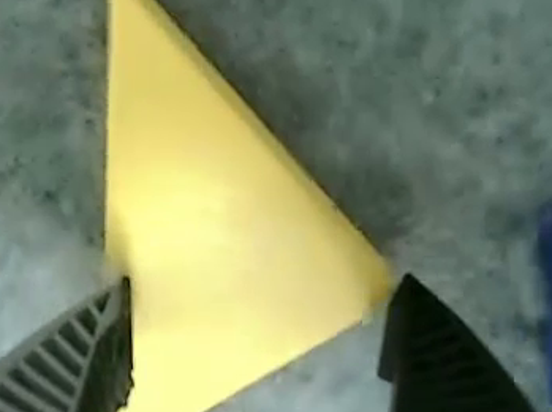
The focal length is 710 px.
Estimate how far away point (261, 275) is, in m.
0.129
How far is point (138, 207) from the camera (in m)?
0.122
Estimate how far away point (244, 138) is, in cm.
11.7
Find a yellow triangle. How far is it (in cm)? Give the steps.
Position in the image: (247, 267)
Endpoints: (106, 215), (338, 212)
Size in the image = √((338 - 106)² + (215 - 212)²) = 232 px
Real size ≈ 4.1 cm
Depth = focal length · real size / size in the image = 710 · 4.1 / 232 = 12.5 cm
